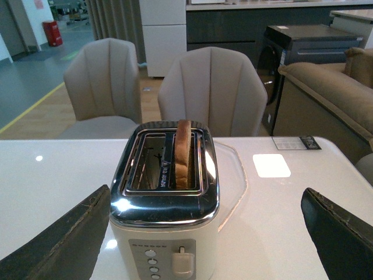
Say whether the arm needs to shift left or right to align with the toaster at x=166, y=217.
Left
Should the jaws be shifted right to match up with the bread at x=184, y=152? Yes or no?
No
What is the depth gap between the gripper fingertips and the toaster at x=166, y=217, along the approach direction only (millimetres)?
119 mm
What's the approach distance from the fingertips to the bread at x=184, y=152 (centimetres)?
20.7 cm
